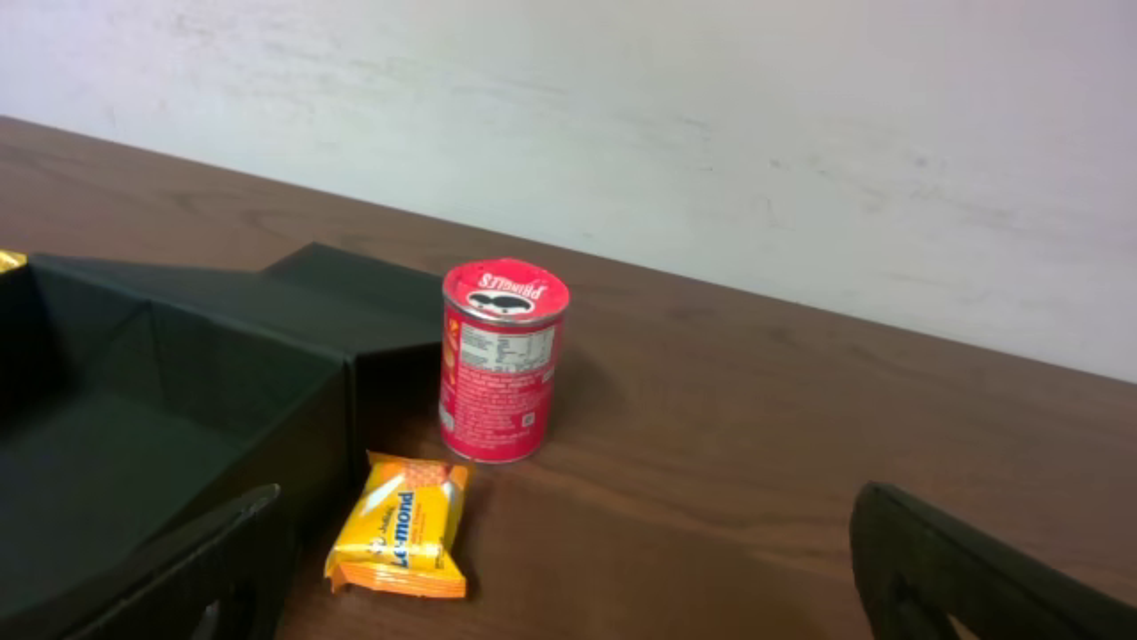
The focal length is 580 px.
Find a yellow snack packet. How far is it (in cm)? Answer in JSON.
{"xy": [388, 557], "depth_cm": 25.1}
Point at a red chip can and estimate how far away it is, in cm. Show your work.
Location: (507, 299)
Edges: (501, 461), (507, 259)
Apparent size = sqrt((507 - 501)^2 + (461 - 259)^2) = 202 px
Actual size: about 11.9 cm
Distance from the camera = focal length * actual size / apparent size = 580 * 11.9 / 202 = 34.2 cm
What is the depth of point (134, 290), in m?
0.296
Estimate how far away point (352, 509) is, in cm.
29.2
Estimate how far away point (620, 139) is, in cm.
57.6
